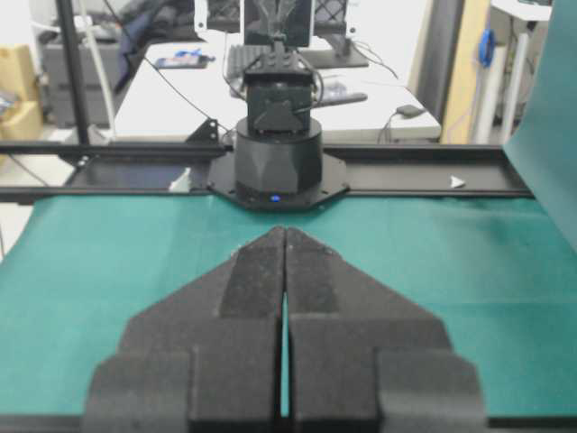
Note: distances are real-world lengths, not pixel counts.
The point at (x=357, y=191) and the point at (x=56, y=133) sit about 290 cm from each other.
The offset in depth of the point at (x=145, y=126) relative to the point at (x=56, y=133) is -225 cm.
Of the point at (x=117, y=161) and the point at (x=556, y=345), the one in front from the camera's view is the point at (x=556, y=345).
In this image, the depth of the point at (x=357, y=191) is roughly 84 cm.
